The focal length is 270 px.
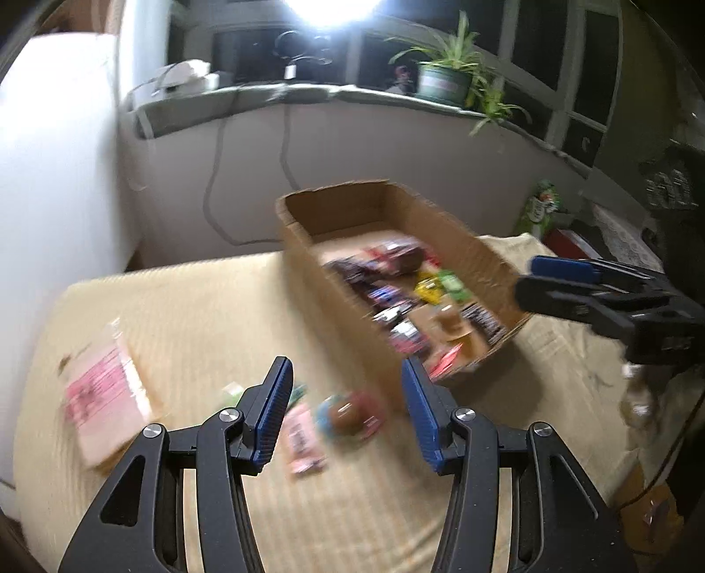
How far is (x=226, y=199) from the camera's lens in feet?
1.712

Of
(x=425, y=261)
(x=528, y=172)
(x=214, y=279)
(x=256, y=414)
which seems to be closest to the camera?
(x=256, y=414)

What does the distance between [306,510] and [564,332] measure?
346mm

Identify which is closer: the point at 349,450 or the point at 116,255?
the point at 349,450

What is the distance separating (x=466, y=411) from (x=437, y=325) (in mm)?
180

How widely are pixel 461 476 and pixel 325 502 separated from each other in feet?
0.426

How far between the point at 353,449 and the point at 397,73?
1.406 metres

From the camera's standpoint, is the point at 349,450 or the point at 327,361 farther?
the point at 327,361

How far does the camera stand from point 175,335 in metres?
0.213

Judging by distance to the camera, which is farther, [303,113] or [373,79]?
[373,79]

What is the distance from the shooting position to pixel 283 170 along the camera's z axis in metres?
0.527

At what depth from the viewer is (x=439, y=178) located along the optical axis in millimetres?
642

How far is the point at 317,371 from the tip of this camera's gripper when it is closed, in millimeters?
89

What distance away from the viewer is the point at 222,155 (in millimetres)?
460

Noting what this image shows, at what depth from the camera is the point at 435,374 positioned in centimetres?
17.9

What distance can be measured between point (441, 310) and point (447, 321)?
1.3 centimetres

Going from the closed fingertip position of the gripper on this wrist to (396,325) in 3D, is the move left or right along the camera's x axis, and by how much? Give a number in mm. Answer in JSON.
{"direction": "right", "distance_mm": 38}

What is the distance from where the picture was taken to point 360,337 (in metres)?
0.201

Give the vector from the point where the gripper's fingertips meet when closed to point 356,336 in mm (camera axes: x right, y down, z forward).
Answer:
(7, 0, 78)

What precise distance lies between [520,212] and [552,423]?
2.822 ft

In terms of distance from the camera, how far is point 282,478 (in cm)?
14.5

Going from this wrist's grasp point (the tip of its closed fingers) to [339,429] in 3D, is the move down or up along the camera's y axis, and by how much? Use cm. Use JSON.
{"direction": "down", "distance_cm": 6.0}

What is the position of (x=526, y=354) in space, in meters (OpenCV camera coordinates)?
(0.192, 0.066, 0.239)

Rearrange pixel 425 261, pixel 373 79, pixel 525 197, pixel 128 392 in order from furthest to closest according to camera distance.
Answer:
pixel 373 79
pixel 525 197
pixel 425 261
pixel 128 392

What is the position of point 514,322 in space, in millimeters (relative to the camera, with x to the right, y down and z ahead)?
(175, 31, 244)

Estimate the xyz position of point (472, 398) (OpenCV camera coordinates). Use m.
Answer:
(0.107, 0.091, 0.202)

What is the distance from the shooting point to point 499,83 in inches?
41.38
